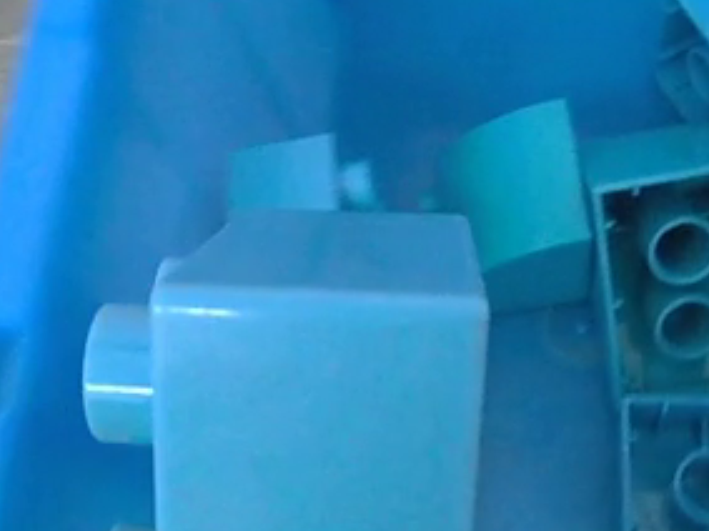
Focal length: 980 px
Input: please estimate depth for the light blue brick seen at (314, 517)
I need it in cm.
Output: 5.8 centimetres.
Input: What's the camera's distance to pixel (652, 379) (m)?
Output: 0.194 metres.
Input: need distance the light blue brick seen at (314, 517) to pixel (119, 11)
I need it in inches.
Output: 4.0 inches.
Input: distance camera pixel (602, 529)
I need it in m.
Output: 0.195 metres.
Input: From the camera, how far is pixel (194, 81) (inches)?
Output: 6.5 inches.
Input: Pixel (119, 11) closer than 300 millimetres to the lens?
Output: Yes.
